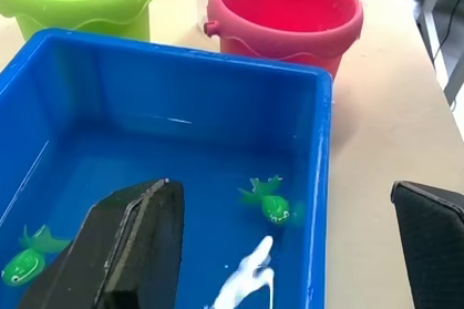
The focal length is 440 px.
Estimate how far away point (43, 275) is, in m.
0.060
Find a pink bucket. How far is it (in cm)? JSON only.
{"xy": [285, 12], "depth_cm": 36.8}
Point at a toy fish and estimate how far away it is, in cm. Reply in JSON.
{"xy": [275, 206], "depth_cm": 27.1}
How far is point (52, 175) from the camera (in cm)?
27.8
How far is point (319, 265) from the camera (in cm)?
19.2
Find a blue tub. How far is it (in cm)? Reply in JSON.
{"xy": [88, 117], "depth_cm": 30.7}
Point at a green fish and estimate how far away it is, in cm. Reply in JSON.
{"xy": [26, 265], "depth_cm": 23.4}
